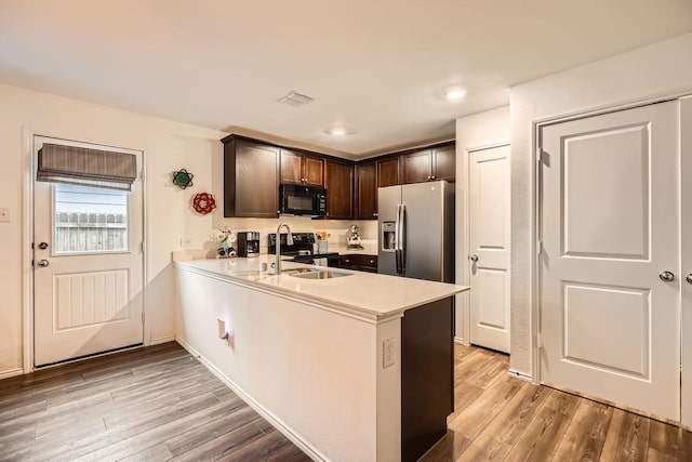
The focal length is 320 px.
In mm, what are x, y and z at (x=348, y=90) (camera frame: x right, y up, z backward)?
(23, 1178, -2709)

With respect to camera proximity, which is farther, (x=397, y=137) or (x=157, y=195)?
(x=397, y=137)

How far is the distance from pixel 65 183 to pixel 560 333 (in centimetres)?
429

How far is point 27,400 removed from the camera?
2.31 m

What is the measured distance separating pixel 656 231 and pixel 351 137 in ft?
10.2

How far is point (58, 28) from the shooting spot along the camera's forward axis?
73.1 inches

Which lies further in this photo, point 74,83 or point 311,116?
point 311,116

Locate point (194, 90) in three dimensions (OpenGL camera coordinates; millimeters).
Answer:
(-1271, 1176, -2703)

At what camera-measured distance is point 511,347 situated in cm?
266

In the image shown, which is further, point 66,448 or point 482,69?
point 482,69

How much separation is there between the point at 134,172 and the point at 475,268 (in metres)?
3.56

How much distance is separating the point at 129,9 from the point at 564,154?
2.89 m

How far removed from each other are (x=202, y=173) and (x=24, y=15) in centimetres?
205

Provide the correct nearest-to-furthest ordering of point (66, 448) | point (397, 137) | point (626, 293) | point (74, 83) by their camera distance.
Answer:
point (66, 448) → point (626, 293) → point (74, 83) → point (397, 137)

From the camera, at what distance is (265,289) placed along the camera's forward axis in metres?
2.10

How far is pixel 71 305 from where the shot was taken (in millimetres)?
2963

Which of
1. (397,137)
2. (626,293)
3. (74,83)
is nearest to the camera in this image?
(626,293)

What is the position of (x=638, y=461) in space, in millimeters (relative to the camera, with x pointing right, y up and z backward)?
(1521, -1198, -1681)

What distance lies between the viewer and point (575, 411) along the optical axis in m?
2.15

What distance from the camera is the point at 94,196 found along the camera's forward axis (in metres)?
3.06

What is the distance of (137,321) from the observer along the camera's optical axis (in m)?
3.32

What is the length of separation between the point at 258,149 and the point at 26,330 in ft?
8.93

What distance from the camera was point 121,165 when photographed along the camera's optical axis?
3115 mm
